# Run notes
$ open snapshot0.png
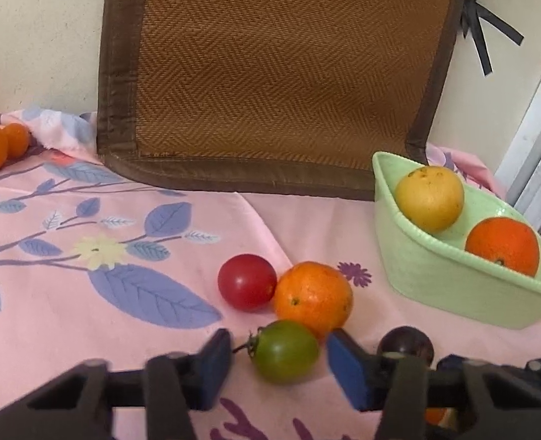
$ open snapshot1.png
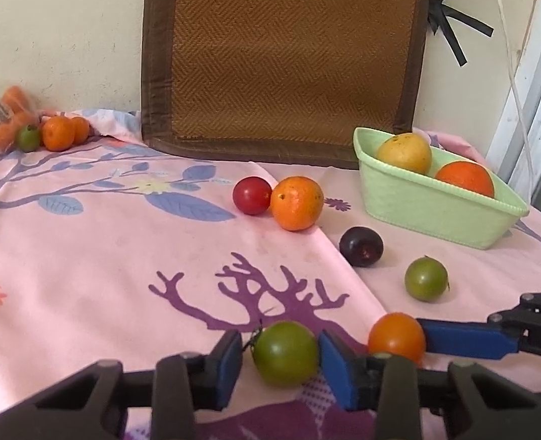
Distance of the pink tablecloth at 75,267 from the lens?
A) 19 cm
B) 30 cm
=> A)
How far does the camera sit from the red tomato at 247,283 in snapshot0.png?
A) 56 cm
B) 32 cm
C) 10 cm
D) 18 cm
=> D)
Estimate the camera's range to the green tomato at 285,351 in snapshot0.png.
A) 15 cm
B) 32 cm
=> A)
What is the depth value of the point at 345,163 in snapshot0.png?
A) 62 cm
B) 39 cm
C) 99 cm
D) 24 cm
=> B)
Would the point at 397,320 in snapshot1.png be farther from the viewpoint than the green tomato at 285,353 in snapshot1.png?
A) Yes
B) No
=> A)
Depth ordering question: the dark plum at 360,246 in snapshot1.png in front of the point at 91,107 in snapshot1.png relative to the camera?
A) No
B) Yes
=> B)
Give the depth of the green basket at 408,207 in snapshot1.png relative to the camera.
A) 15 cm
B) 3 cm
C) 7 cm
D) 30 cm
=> D)
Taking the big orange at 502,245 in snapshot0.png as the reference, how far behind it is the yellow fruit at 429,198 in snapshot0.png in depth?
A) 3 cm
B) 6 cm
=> B)
